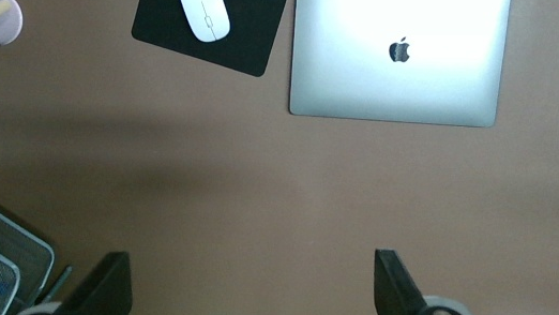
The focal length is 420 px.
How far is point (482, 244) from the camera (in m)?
0.64
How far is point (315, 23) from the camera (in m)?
0.60
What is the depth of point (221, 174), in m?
0.64
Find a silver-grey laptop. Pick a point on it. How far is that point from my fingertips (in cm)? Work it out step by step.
Where the fingertips would meet: at (254, 259), depth: about 16.4 cm
Silver-grey laptop: at (404, 48), depth: about 59.8 cm
Forward = object depth - fingertip depth = 59.8 - 16.4 = 43.4 cm
Right of the fingertips: about 18.8 cm
Down from the fingertips: about -13.9 cm
Distance = sqrt(forward^2 + right^2 + down^2) = sqrt(43.4^2 + 18.8^2 + (-13.9)^2) = 49.3 cm
